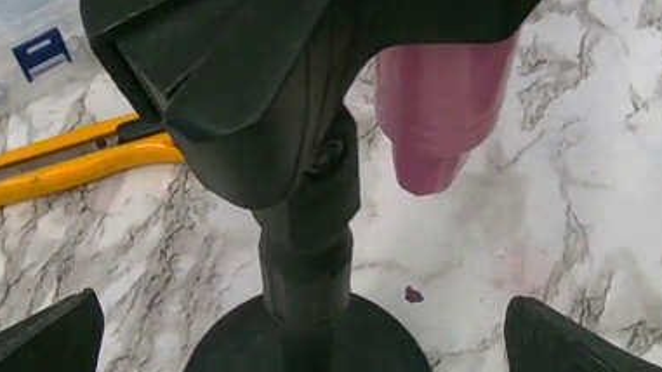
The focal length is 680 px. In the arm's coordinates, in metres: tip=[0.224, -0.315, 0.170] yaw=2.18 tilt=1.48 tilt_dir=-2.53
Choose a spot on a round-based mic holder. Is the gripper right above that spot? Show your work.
Round-based mic holder: pixel (235, 32)
Where the gripper would land: (301, 313)
Error right in the image ≈ -0.005 m
Error up in the image ≈ 0.006 m
Image right, in the arm's axes = (cos(yaw), sin(yaw)) = (cos(2.18), sin(2.18)) = (-0.572, 0.820)
Image up, in the arm's axes = (-sin(yaw), cos(yaw)) = (-0.820, -0.572)
Move = error right · image right + error up · image up = -0.005 · (-0.572, 0.820) + 0.006 · (-0.820, -0.572) = (-0.002, -0.008) m
Target = tip + move = (0.224, -0.315) + (-0.002, -0.008) = (0.222, -0.323) m
Length of the move = √((-0.002)² + (-0.008)²) = 0.008 m
Lined up (within 0.02 m)? 0.008 < 0.02, so yes
